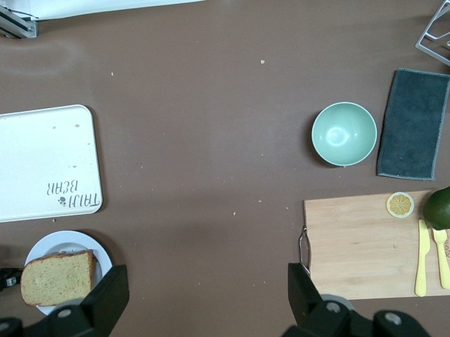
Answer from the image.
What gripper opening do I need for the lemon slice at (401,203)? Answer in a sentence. The span of the lemon slice at (401,203) from edge to edge is 60 mm.
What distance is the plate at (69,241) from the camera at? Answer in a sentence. Measured from the camera, the plate at (69,241) is 647 mm away.
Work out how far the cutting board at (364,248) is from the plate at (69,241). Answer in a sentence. The Euclidean distance from the cutting board at (364,248) to the plate at (69,241) measures 691 mm.
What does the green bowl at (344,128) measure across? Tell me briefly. For the green bowl at (344,128), the width is 129 mm.
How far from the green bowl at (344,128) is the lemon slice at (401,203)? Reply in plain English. Straight-line distance, the lemon slice at (401,203) to the green bowl at (344,128): 209 mm.
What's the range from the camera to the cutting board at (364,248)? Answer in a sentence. Judging by eye, the cutting board at (364,248) is 612 mm from the camera.
